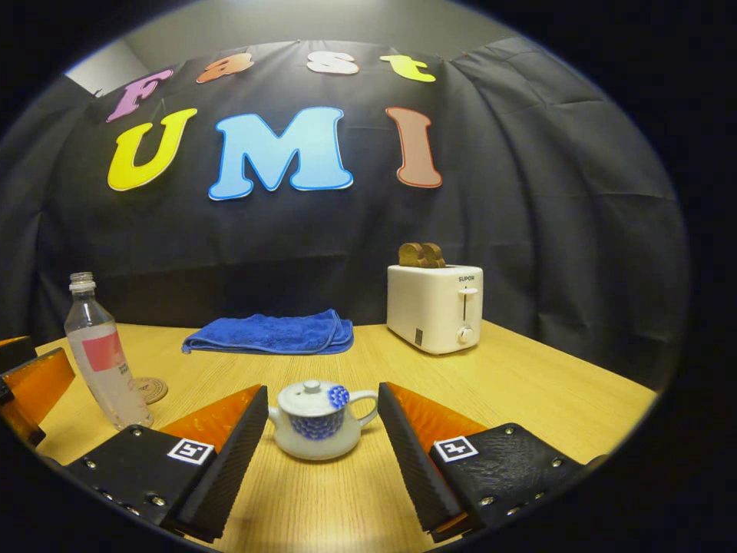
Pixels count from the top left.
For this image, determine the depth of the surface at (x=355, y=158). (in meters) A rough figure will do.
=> ~0.56 m
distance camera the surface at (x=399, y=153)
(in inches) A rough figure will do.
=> ~23 in
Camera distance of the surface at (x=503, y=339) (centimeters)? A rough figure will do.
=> ~45 cm
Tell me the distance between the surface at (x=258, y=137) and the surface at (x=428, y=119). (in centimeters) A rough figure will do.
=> ~53 cm
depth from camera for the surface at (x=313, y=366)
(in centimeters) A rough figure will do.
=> ~37 cm
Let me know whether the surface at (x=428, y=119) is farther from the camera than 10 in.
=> yes
